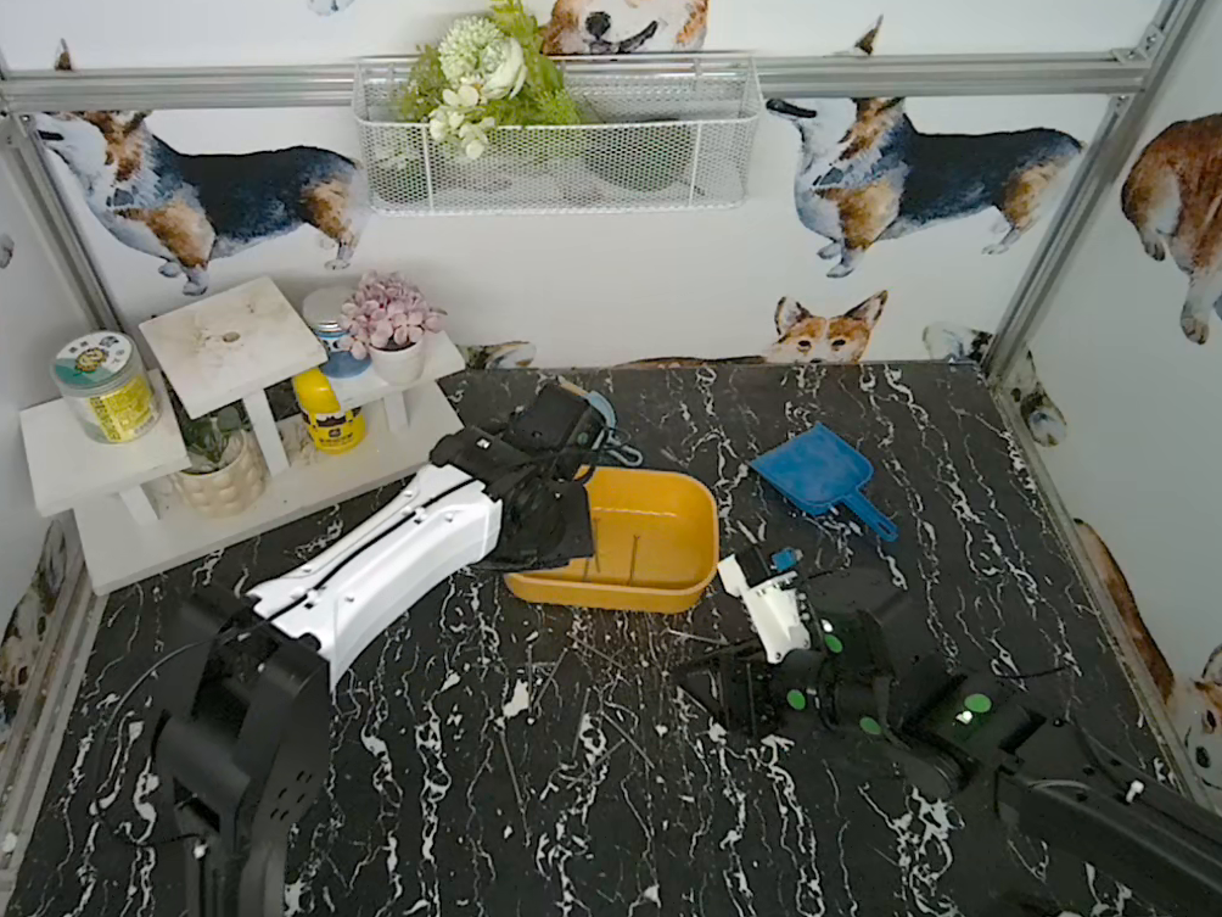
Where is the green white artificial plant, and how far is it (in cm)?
(481, 76), 80.4 cm
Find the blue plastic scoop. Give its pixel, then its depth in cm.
(820, 470), 113.5 cm
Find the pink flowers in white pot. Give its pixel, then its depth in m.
(385, 322), 0.929 m
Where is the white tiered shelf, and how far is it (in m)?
(241, 435), 1.050 m
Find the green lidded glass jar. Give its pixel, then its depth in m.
(102, 374), 0.899 m
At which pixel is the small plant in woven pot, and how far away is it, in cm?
(223, 477), 102.3 cm
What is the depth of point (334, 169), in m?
1.039
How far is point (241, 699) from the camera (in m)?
0.543
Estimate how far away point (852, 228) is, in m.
1.121
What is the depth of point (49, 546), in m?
1.052
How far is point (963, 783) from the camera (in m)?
0.577
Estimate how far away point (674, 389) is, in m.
1.231
